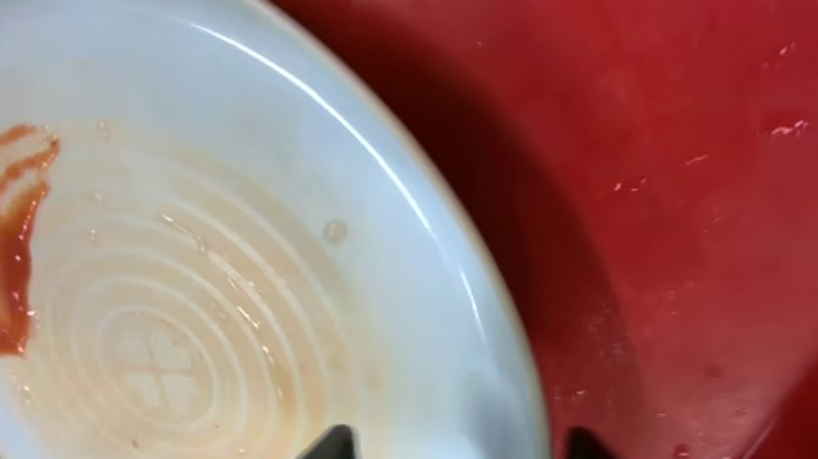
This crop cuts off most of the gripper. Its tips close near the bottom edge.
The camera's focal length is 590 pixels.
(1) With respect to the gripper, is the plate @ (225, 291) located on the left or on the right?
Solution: Left
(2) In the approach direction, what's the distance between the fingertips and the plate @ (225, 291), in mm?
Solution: 22 millimeters
